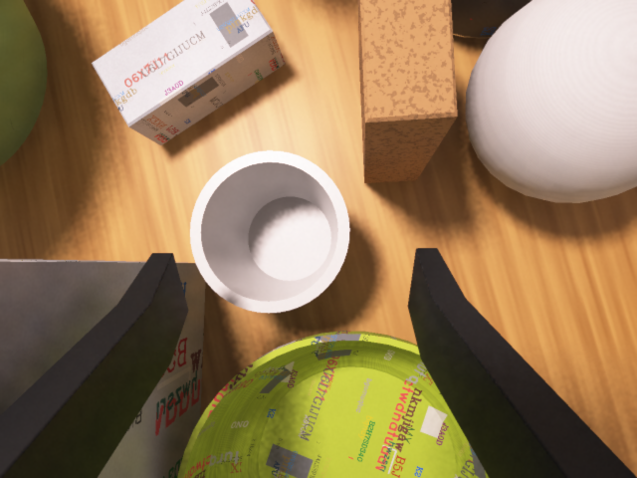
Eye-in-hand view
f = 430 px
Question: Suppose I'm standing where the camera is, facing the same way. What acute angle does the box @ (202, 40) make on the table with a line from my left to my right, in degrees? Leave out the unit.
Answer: 32

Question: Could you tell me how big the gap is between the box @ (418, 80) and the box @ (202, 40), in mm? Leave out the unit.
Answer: 31

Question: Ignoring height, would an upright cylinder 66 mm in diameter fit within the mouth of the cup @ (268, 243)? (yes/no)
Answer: no

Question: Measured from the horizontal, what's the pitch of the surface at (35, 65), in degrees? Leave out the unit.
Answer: 68

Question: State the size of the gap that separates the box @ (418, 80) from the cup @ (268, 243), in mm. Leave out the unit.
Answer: 12

